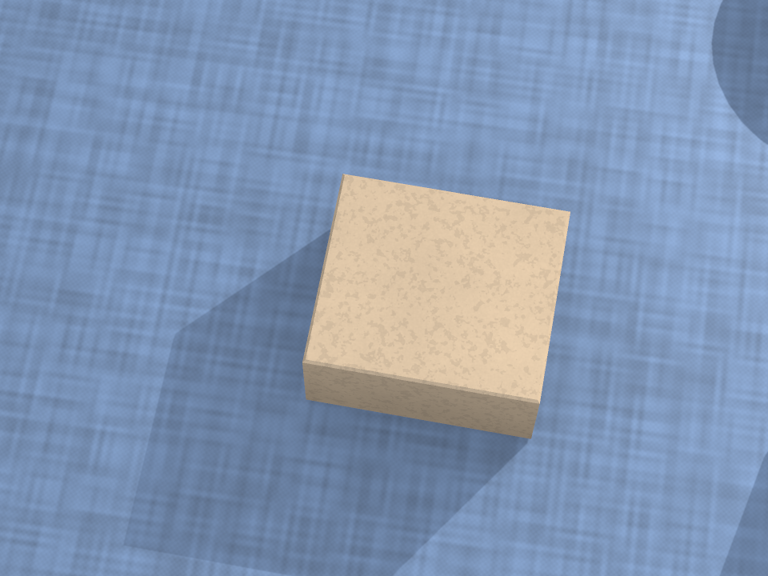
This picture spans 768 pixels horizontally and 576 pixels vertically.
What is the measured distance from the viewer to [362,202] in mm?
565

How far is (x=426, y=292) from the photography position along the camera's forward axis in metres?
0.554

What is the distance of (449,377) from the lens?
1.785 feet

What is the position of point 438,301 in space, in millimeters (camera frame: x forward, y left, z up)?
(553, -16, -4)

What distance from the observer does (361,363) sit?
1.790 ft

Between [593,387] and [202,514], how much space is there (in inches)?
4.92

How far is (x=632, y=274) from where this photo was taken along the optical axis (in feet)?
1.948

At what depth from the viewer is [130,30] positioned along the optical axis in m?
0.627

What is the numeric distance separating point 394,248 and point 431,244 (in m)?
0.011

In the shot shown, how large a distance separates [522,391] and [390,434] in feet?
0.165

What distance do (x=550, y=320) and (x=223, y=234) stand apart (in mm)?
113

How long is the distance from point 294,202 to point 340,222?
0.142 feet

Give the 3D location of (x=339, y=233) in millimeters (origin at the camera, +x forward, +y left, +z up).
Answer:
(561, 13, 16)

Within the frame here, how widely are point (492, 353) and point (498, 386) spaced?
10mm

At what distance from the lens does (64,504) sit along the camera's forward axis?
22.20 inches

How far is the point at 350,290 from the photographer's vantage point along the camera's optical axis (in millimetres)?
554

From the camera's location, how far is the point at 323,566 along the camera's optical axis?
0.557 metres

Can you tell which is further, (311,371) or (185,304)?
(185,304)

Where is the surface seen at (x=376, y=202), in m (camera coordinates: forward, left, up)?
(0.565, 0.002, 0.025)

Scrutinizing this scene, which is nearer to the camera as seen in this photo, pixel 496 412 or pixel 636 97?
pixel 496 412

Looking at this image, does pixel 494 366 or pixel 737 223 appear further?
pixel 737 223
